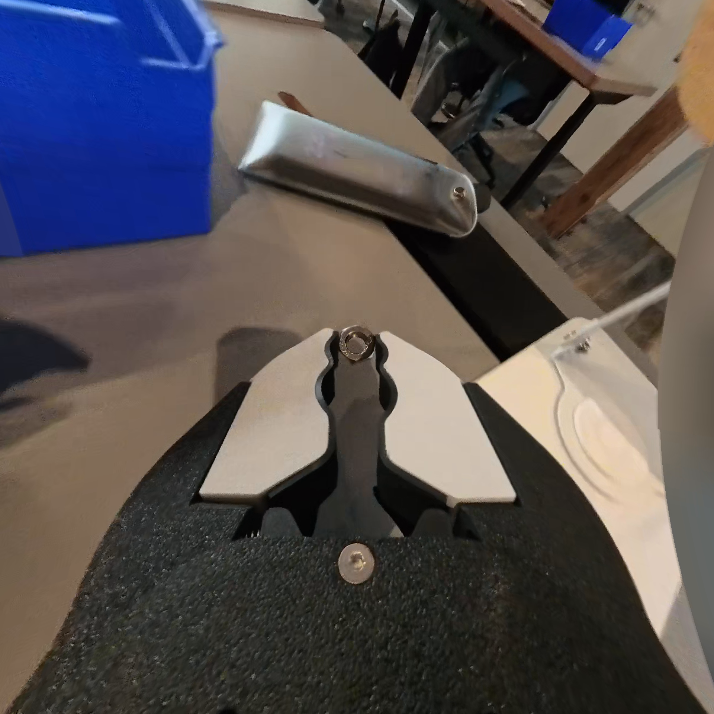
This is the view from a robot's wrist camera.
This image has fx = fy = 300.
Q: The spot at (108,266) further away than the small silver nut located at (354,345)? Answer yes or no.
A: Yes
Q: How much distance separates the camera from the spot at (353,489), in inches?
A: 6.1
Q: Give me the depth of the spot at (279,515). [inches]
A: 2.3
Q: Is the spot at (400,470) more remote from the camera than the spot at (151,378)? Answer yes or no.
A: No
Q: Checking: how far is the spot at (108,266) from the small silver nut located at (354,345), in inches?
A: 5.8
